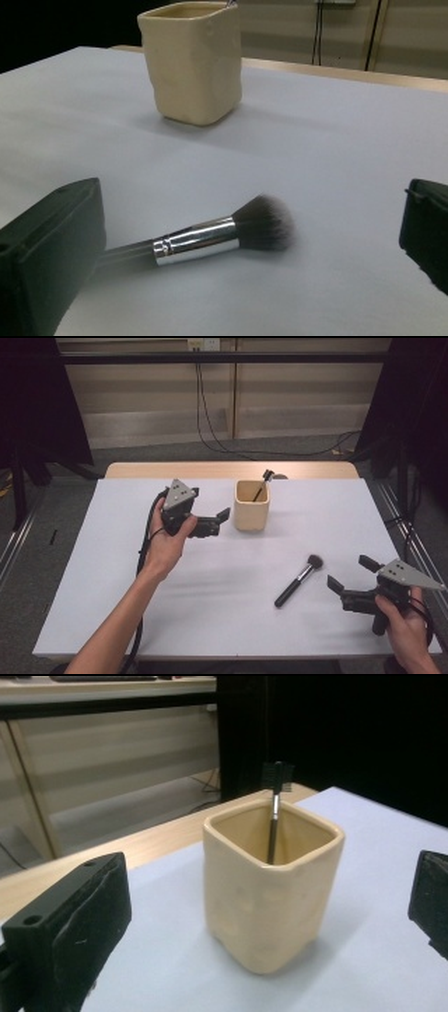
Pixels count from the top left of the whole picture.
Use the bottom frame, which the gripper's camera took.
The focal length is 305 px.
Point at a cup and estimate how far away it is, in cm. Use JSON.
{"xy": [271, 886], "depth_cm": 18.2}
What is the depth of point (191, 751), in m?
1.682
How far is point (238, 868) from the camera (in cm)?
19.0
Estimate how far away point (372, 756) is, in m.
0.882
